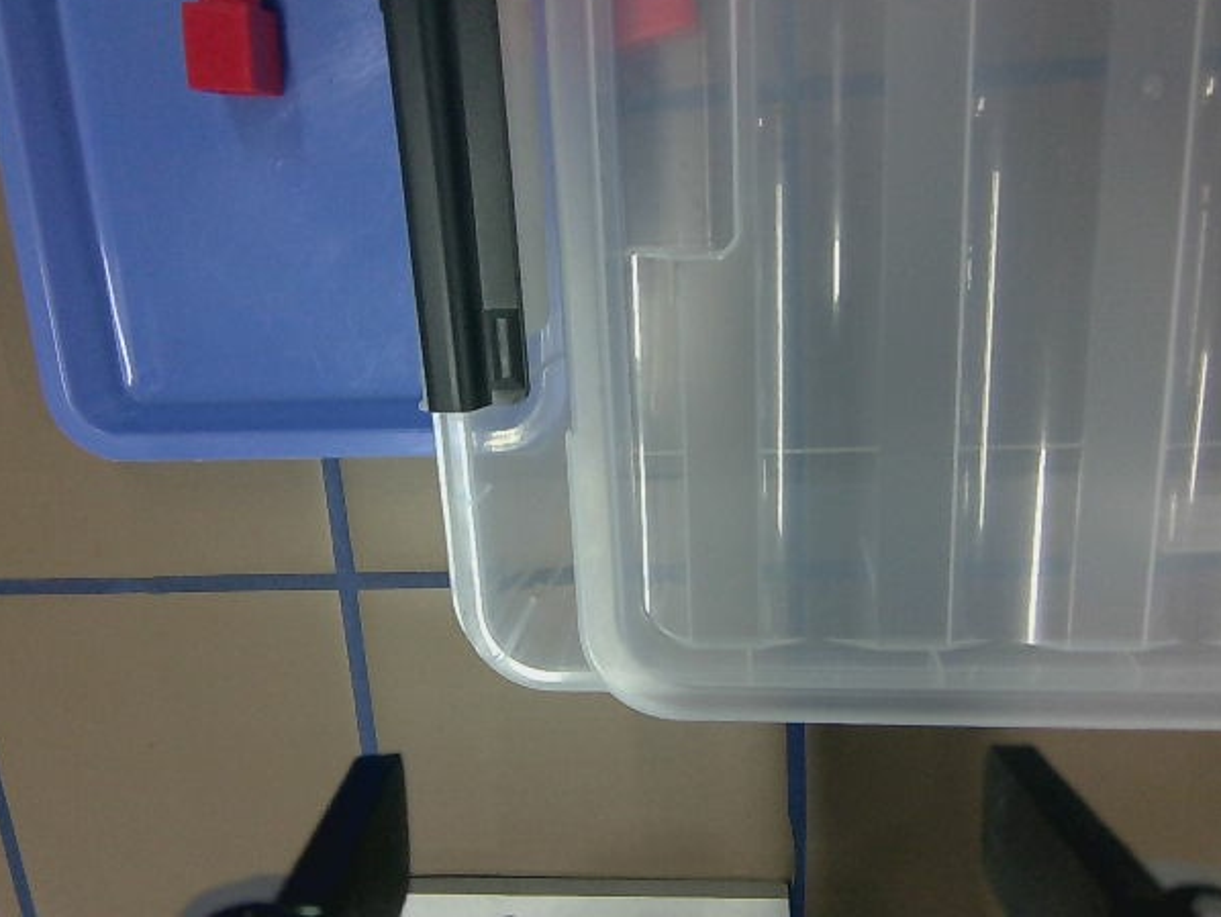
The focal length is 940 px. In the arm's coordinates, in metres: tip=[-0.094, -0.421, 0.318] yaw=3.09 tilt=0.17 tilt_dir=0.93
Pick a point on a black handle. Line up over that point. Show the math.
Black handle: at (456, 164)
Spot straight below the gripper: (702, 397)
Error right in the picture: about -0.068 m
Error up in the picture: about 0.104 m
Picture right, in the arm's axes = (cos(yaw), sin(yaw)) = (cos(3.09), sin(3.09)) = (-0.999, 0.052)
Picture up, in the arm's axes = (-sin(yaw), cos(yaw)) = (-0.052, -0.999)
Move = error right * picture right + error up * picture up = -0.068 * (-0.999, 0.052) + 0.104 * (-0.052, -0.999) = (0.063, -0.107) m
Goal = tip + move = (-0.094, -0.421) + (0.063, -0.107) = (-0.031, -0.528) m
Length of the move = sqrt(0.063^2 + (-0.107)^2) = 0.124 m
Lined up before the move (within 0.02 m)? 0.124 >= 0.02, so no
